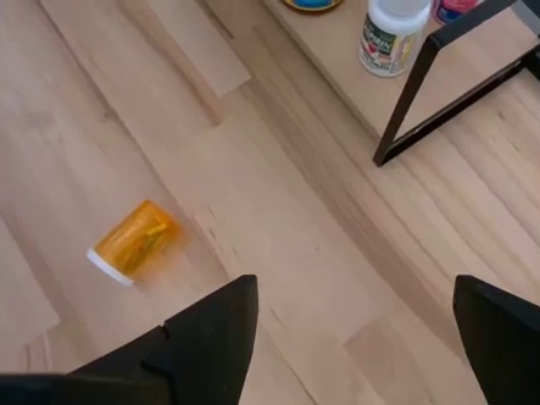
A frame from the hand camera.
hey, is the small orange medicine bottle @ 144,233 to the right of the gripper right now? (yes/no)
no
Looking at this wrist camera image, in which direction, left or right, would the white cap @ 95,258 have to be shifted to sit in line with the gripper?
right
